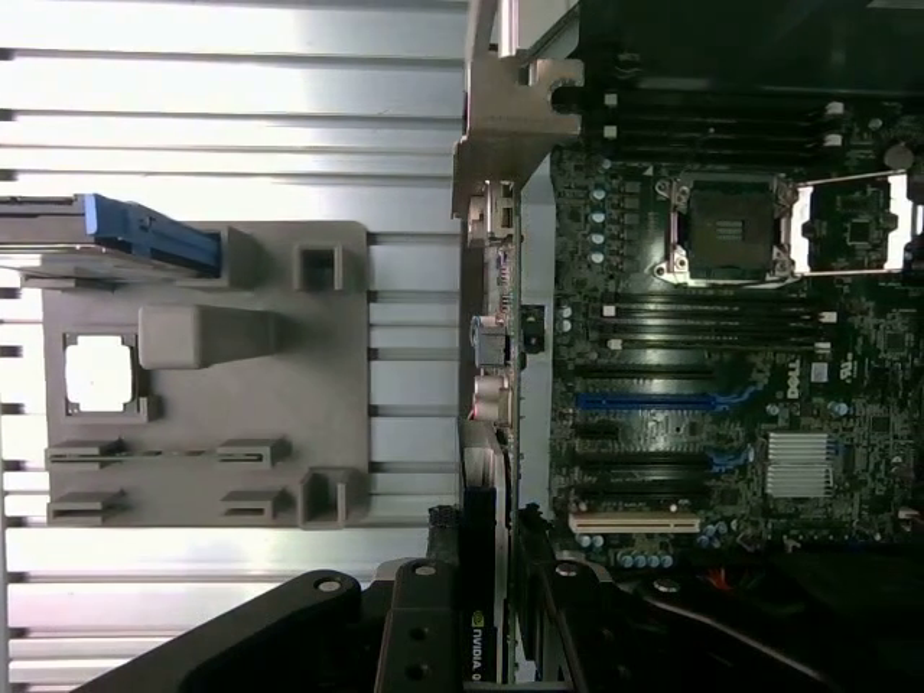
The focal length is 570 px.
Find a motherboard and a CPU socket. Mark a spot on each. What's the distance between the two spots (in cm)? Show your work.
Motherboard: at (737, 345), depth: about 38.3 cm
CPU socket: at (729, 227), depth: about 37.8 cm
Difference in the image plane: about 7.9 cm
Depth difference = 38.3 - 37.8 = 0.5 cm
Straight-line distance = sqrt(difference in the image plane^2 + depth difference^2) = sqrt(7.9^2 + 0.5^2) = 7.9 cm
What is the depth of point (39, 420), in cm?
39.2
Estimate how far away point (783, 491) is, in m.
0.385
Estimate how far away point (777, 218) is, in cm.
37.8
